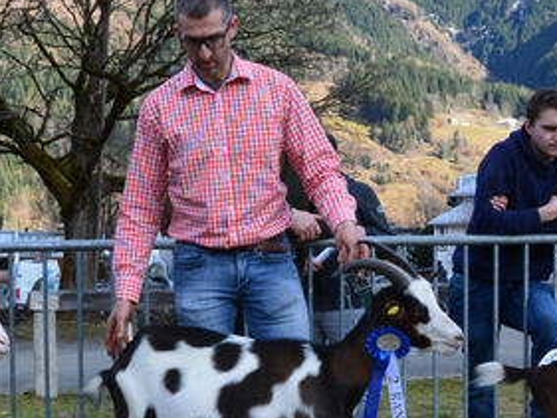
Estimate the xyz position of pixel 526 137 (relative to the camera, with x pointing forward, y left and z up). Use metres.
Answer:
(6.36, -1.34, 0.38)

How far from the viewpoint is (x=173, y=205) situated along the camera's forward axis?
487 cm

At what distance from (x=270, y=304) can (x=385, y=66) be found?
20821 mm

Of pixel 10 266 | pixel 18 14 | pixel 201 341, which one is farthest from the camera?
pixel 18 14

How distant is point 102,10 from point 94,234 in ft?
15.0

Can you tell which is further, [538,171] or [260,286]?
[538,171]

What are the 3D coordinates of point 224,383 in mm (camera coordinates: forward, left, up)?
(4395, 207, -672)

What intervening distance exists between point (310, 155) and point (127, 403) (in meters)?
1.24

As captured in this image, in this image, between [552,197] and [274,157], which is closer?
[274,157]

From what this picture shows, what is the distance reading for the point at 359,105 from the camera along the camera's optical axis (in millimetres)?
25046

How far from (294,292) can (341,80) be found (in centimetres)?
2058

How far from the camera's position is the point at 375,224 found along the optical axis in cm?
674

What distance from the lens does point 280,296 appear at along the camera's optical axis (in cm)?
480

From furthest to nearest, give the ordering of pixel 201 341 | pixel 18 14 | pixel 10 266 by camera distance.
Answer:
1. pixel 18 14
2. pixel 10 266
3. pixel 201 341

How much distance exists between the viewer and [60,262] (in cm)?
1089

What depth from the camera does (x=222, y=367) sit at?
4.43 m

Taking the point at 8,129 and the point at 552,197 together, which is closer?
the point at 552,197

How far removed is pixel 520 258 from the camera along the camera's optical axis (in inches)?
245

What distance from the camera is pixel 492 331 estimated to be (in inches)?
245

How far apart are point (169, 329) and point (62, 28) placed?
19810mm

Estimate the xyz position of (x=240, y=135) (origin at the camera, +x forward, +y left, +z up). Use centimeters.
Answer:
(465, 15, 29)

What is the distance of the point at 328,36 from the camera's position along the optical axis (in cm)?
2450

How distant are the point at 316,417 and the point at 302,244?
1003mm
